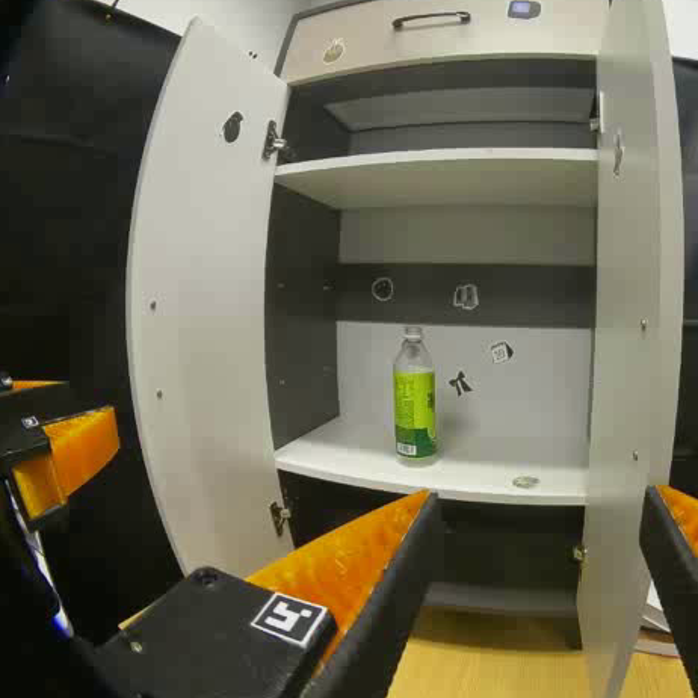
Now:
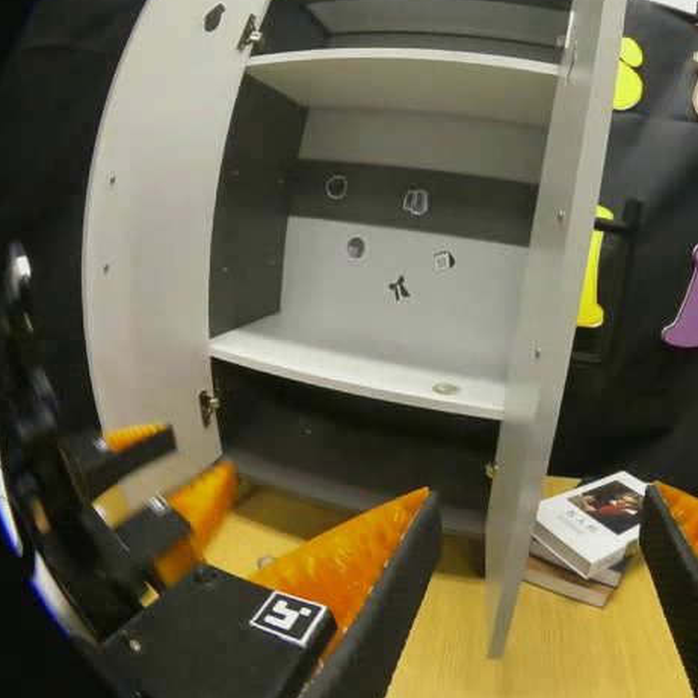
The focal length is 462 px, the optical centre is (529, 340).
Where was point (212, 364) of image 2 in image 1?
[279, 477]
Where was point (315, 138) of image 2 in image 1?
[352, 241]
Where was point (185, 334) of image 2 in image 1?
[249, 451]
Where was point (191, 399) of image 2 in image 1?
[262, 513]
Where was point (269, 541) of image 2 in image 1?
hidden
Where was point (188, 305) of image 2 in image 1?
[248, 422]
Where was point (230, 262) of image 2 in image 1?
[285, 374]
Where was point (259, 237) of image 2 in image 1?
[308, 345]
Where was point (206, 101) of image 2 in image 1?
[238, 215]
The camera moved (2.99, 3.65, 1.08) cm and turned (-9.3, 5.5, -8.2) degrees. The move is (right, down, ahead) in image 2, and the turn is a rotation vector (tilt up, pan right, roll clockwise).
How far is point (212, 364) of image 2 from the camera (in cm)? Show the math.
Match in image 1: (279, 477)
Lens distortion: too large to triangulate
Estimated depth ≈ 56.9 cm
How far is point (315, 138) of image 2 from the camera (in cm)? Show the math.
Match in image 1: (352, 241)
Lens distortion: too large to triangulate
Estimated depth ≈ 67.9 cm
